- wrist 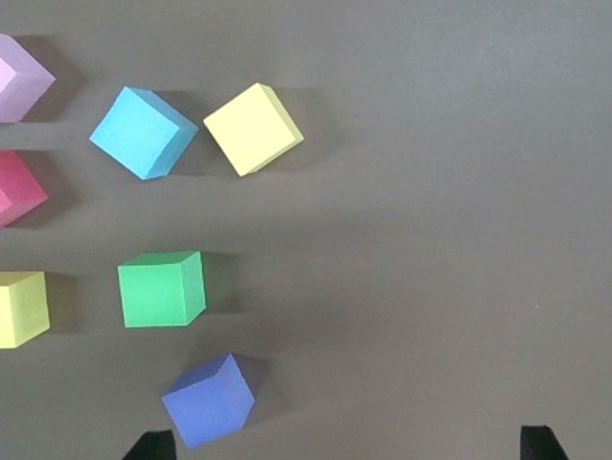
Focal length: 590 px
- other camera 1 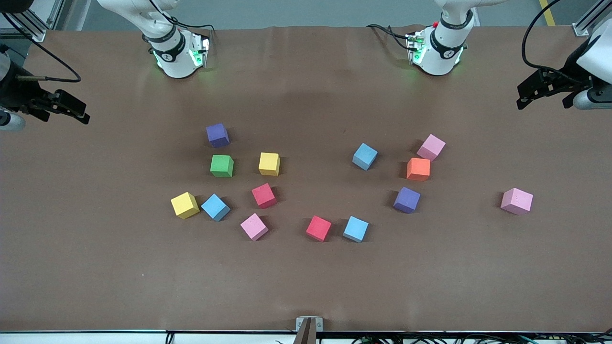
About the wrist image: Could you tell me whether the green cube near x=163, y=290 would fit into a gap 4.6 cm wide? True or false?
false
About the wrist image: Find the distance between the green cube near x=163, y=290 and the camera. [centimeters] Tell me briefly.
The green cube near x=163, y=290 lies at roughly 54.7 cm from the camera.
